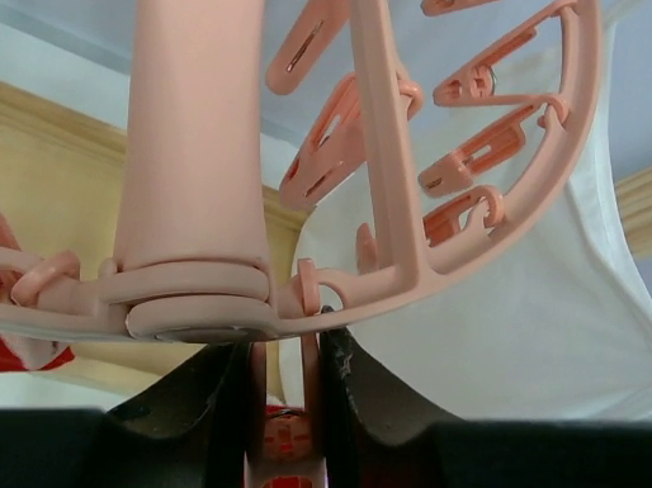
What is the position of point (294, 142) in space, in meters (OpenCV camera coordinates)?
(-0.041, -0.133, 0.653)

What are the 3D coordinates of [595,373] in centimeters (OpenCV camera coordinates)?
(11.9, 5.7, 22.5)

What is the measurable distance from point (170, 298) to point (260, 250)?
0.018m

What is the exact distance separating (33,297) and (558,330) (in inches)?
9.24

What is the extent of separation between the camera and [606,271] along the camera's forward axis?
234 millimetres

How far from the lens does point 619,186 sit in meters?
0.679

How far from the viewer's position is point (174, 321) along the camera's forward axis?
0.261 feet

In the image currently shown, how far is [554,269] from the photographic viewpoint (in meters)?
0.261

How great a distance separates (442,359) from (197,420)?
0.261 meters

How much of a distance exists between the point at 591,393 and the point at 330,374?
178mm

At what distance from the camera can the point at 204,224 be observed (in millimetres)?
85

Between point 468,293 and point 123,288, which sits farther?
point 468,293

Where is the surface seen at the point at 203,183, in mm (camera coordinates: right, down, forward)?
(-21, -11, 86)

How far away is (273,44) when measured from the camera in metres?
0.546

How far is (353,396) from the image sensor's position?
82 millimetres

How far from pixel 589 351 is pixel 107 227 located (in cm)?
42.6

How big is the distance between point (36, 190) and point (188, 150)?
454 mm

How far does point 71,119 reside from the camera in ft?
1.505

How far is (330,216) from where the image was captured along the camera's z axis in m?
0.490

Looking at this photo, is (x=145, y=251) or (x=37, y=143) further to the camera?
(x=37, y=143)

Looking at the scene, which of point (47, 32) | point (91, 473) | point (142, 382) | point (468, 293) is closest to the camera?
point (91, 473)

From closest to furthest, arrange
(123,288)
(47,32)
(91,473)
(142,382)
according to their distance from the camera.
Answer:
(91,473)
(123,288)
(142,382)
(47,32)

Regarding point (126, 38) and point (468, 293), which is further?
point (126, 38)
